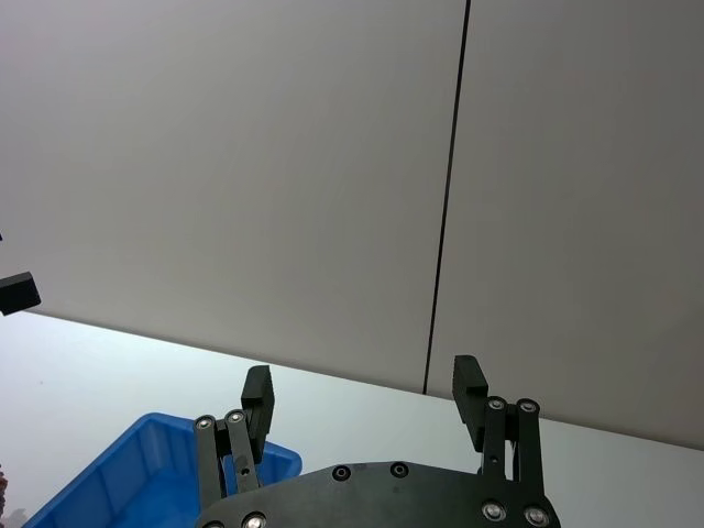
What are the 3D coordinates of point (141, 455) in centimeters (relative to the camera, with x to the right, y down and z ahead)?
(-21.0, 19.3, 43.2)

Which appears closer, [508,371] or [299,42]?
[299,42]

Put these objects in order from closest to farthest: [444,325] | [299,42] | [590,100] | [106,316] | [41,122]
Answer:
[590,100], [299,42], [444,325], [41,122], [106,316]

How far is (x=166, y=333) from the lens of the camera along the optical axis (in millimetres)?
688

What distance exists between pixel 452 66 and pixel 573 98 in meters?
0.12

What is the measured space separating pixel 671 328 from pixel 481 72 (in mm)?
350

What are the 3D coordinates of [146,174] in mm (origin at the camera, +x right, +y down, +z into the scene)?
(-277, -123, 588)

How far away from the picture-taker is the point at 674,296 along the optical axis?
18.23 inches

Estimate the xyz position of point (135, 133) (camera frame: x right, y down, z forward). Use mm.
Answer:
(-282, -172, 568)

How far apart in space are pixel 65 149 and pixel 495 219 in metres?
0.59

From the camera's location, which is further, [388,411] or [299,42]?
[388,411]

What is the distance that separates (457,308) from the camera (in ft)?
1.78

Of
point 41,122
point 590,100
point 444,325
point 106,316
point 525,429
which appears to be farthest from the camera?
point 106,316

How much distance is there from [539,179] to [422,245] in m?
0.15

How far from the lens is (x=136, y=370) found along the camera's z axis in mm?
610

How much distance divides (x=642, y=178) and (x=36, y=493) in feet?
2.29

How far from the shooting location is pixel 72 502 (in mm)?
360

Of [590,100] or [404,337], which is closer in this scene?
[590,100]

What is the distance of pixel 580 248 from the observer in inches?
18.61

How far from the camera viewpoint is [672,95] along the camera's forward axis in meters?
0.40

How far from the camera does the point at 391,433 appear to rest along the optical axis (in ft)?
1.72

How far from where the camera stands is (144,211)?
2.006 ft

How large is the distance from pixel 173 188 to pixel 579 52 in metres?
0.50
